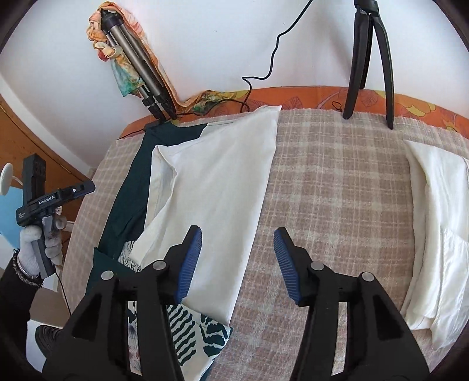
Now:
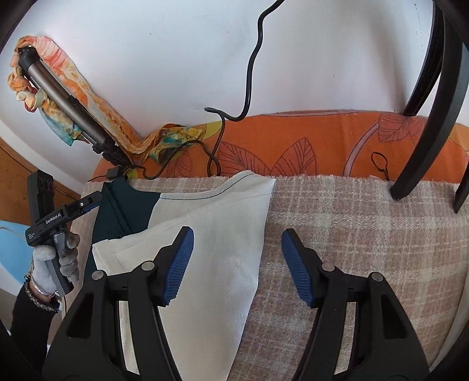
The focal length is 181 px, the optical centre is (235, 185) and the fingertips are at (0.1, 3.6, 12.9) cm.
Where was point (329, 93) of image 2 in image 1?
[310, 76]
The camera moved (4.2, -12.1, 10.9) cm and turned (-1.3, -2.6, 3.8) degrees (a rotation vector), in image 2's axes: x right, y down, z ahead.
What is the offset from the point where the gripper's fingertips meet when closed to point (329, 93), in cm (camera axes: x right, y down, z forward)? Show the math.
Match in image 1: (310, 76)
Lens distortion: too large to triangulate
Depth ≈ 14.0 cm
Right of the camera ≈ 9.0 cm
Down from the camera ≈ -8.8 cm
From the fingertips = (right, down, depth) - fingertips = (9.0, -8.8, 14.0) - (0.1, 3.6, 12.9) = (8.9, -12.4, 1.1) cm
Between the fingers? no
